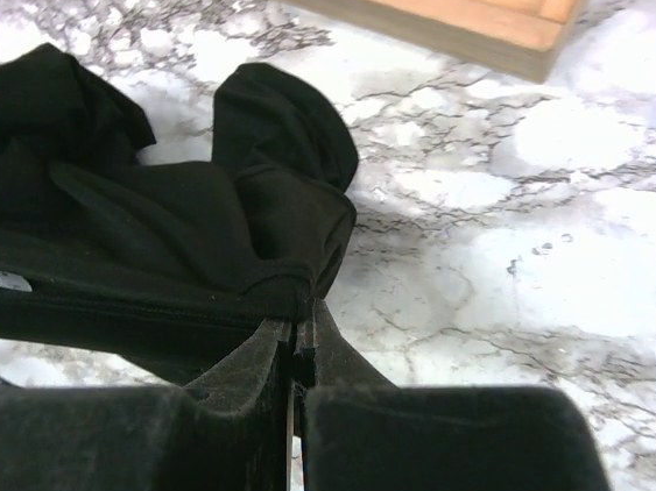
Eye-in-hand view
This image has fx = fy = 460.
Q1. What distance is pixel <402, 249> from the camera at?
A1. It's 31.8 cm away.

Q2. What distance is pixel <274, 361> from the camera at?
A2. It's 9.2 cm away.

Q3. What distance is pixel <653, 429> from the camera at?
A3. It's 26.5 cm away.

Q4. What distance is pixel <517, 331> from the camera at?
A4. It's 29.1 cm away.

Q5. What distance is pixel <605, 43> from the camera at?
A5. It's 26.8 cm away.

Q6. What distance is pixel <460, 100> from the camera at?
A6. It's 30.0 cm away.

